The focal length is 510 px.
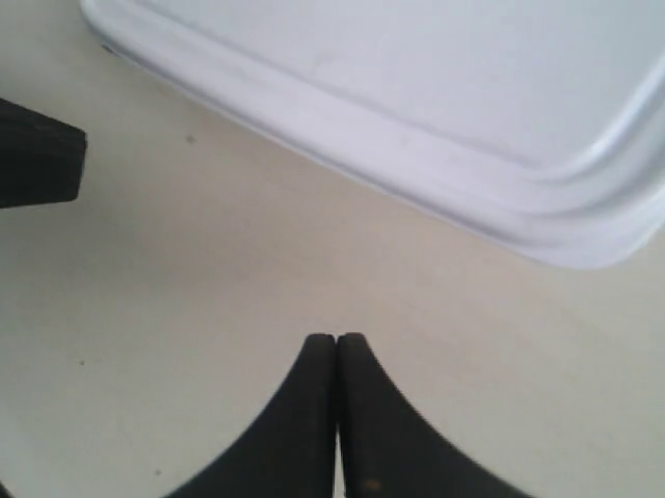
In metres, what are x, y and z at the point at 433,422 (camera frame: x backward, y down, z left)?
(-0.166, 0.062, -0.033)

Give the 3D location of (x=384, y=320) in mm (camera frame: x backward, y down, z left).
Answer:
(-178, 32, -19)

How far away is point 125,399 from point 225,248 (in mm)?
81

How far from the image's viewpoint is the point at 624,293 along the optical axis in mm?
148

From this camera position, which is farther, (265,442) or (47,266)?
(47,266)

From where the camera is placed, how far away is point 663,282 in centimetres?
14.5

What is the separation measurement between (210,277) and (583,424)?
14.3 cm

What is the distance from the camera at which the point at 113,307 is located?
0.233 metres

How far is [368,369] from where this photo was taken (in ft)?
0.318

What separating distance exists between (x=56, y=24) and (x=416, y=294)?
246 millimetres

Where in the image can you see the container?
(436, 73)

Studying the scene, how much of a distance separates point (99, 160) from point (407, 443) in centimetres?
22.6

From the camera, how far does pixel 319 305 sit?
18.9 centimetres

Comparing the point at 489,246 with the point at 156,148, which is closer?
the point at 489,246

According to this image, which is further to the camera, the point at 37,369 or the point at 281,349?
the point at 37,369

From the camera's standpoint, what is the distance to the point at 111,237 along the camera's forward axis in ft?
0.787

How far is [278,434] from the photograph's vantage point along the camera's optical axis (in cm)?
7.5

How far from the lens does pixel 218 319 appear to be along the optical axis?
20.7cm
